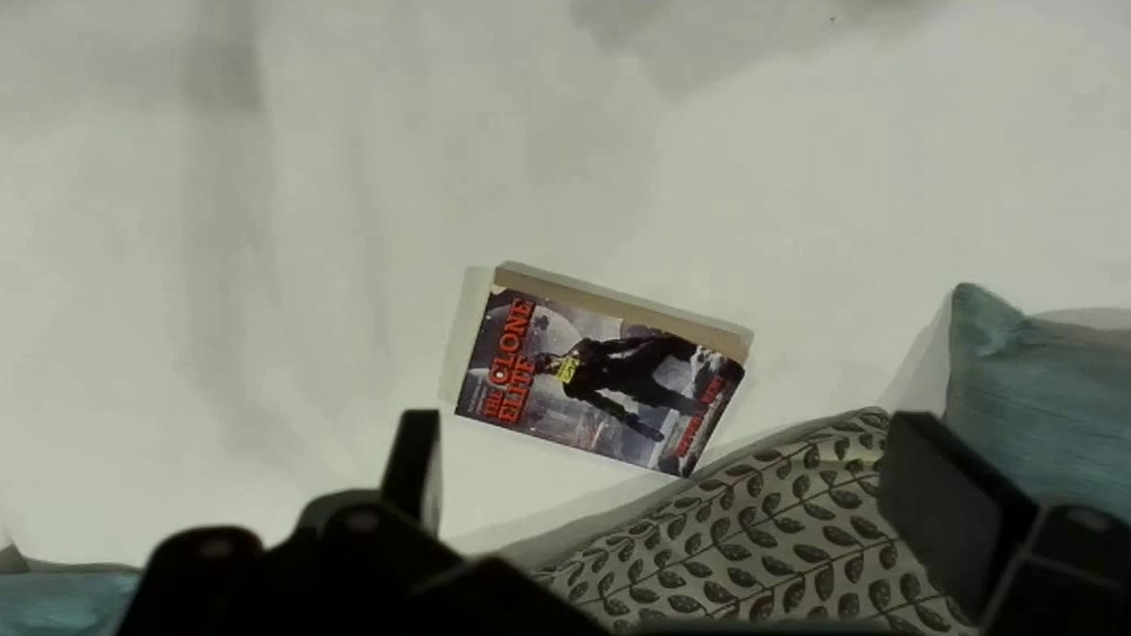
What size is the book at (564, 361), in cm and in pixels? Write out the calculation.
Real span ≈ 16.5 cm
Endpoints: (475, 336), (725, 407)
Span in the image = √((725 - 475)² + (407 - 336)²) = 260 px
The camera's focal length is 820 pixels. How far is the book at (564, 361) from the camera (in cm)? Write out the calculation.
Distance from the camera = focal length × real span / span in the image = 820 × 16.5 / 260 = 52.0 cm
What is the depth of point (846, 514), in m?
0.500
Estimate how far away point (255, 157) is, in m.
0.519
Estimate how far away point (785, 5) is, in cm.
46.2
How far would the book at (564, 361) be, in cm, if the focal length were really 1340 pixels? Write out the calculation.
Distance from the camera = focal length × real span / span in the image = 1340 × 16.5 / 260 = 85.0 cm
